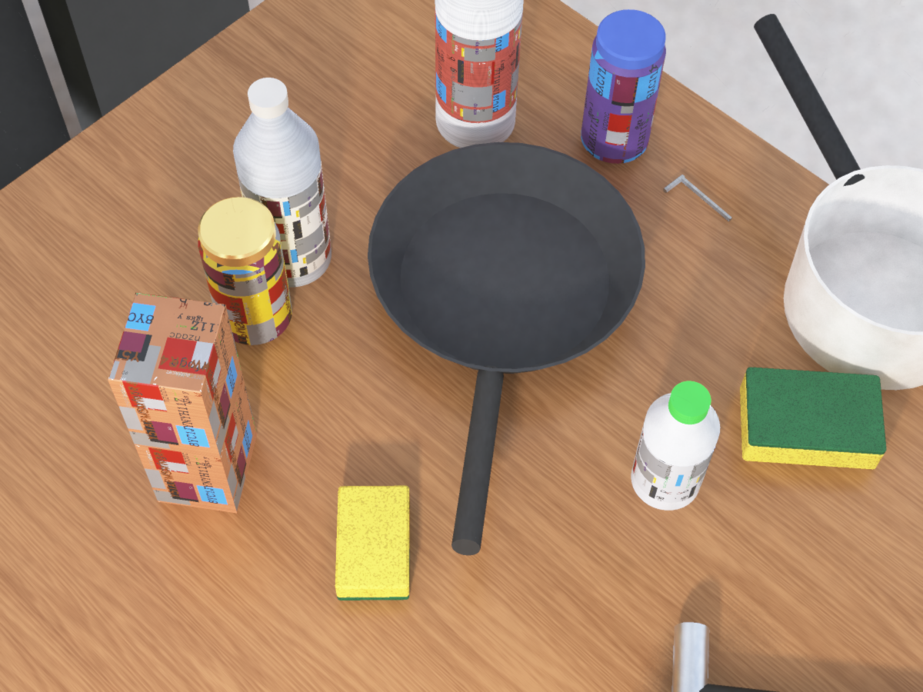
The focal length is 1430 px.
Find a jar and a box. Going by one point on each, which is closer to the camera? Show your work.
Jar: pixel (245, 268), depth ≈ 113.8 cm
Box: pixel (185, 400), depth ≈ 99.9 cm
Compare the depths: 99.9 < 113.8
Answer: box
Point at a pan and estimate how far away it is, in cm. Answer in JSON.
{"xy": [504, 276], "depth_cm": 127.5}
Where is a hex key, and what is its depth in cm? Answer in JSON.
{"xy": [698, 194], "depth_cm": 132.4}
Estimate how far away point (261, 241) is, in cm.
113.1
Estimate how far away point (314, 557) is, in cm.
114.1
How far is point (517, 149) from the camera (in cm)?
130.0
